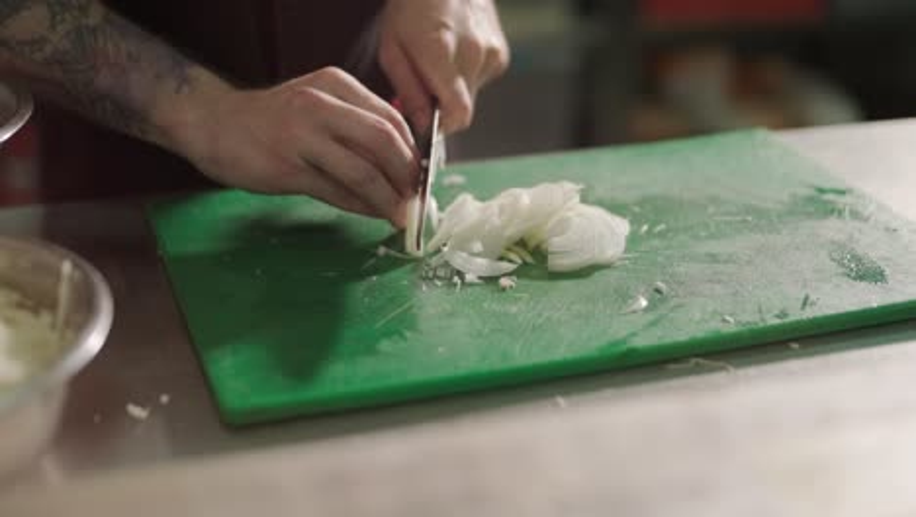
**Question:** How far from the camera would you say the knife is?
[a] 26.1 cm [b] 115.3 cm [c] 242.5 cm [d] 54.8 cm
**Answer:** b

